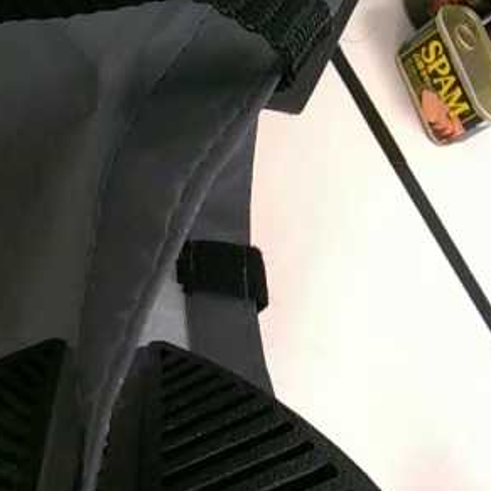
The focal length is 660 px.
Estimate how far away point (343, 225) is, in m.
0.421
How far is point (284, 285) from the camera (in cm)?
38.4
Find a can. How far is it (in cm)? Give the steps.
Pixel: (449, 66)
Edges: (430, 24), (477, 130)
Span in the image = √((477 − 430)² + (130 − 24)²) = 116 px
True span ≈ 8.3 cm
Depth = focal length × true span / span in the image = 660 × 8.3 / 116 = 47.2 cm
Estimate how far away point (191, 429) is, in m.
0.101
